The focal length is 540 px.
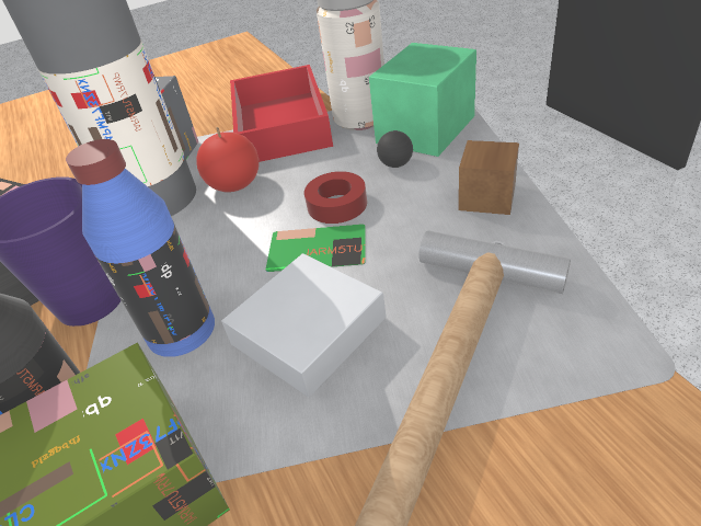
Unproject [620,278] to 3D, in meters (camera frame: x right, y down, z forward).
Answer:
(0.772, 0.045, 1.552)

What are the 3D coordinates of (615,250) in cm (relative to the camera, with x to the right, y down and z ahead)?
(79.9, -3.8, 164.0)

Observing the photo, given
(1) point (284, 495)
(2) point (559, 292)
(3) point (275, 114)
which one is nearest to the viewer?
(1) point (284, 495)

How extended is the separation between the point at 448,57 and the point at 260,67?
0.351 metres

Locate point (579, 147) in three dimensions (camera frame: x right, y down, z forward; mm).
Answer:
(876, -441, 2073)

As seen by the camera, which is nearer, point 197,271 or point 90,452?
point 90,452

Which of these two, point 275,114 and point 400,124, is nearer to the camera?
point 400,124

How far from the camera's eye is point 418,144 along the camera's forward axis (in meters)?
0.567

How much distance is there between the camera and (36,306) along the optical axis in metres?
0.468

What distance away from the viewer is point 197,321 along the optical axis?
0.400 m

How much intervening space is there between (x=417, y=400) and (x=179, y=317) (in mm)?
178

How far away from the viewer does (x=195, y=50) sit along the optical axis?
89.4 cm

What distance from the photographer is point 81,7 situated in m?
0.412

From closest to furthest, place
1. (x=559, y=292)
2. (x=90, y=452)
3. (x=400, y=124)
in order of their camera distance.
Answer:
(x=90, y=452)
(x=559, y=292)
(x=400, y=124)

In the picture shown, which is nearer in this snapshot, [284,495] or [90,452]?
[90,452]

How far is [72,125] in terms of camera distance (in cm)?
47.5

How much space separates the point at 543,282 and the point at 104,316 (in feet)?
1.142

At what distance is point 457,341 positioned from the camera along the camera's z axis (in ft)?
1.154

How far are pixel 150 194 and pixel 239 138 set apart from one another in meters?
0.207

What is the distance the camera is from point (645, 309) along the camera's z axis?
1460 mm

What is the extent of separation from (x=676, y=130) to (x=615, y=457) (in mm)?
1878

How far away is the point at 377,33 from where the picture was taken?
56.3 cm

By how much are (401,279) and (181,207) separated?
0.250m
